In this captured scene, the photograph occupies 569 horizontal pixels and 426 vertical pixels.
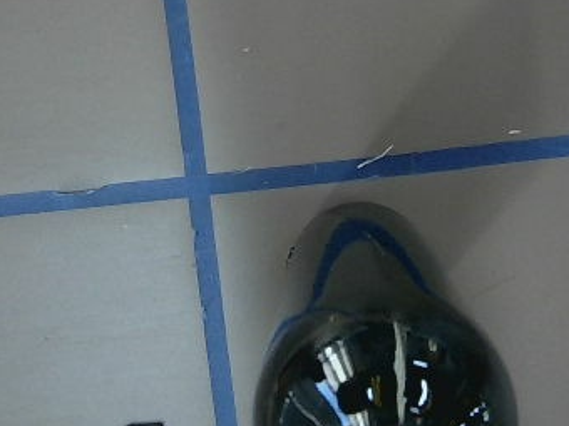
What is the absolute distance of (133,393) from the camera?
14.85 inches

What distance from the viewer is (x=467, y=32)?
33.6cm

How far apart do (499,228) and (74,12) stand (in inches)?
8.45

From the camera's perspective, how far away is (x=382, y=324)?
203 mm

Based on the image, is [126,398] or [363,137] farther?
[126,398]

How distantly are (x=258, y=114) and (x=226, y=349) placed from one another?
112mm

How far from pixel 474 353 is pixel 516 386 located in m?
0.181

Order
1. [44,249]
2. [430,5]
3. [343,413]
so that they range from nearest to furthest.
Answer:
[343,413], [430,5], [44,249]

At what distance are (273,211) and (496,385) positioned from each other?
0.168m

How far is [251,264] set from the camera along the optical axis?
362 millimetres

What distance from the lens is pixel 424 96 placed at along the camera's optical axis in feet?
1.124

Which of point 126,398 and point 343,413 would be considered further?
point 126,398

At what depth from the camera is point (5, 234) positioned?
364 mm

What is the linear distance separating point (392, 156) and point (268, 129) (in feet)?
0.189

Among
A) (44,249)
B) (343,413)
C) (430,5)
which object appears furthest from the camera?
(44,249)

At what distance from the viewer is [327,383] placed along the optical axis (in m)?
0.200

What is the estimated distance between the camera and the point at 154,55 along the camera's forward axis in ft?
1.129

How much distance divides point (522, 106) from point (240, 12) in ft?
0.438

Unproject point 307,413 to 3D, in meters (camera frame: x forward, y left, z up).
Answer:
(0.200, -0.006, -0.051)

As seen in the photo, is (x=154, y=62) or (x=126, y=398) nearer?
(x=154, y=62)

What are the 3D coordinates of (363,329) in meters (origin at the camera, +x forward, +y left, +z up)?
(0.203, -0.021, -0.030)

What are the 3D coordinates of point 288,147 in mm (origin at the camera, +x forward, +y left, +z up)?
(350, -2, 30)

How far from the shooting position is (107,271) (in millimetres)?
365
